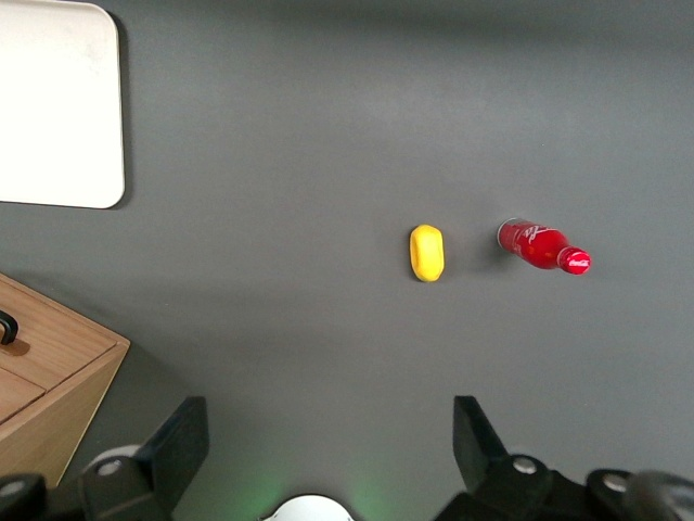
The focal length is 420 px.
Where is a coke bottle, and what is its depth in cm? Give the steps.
Pixel: (538, 246)
Edge pixels: (538, 267), (551, 228)
Span in the image = √((551 − 538)² + (267 − 228)²) = 41 px
Real span ≈ 5.1 cm
Distance from the camera = focal length × real span / span in the image = 420 × 5.1 / 41 = 52.2 cm
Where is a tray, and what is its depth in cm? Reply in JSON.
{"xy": [54, 110], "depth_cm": 56.8}
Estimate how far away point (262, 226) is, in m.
0.607
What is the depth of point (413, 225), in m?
0.611
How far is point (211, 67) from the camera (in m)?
0.561
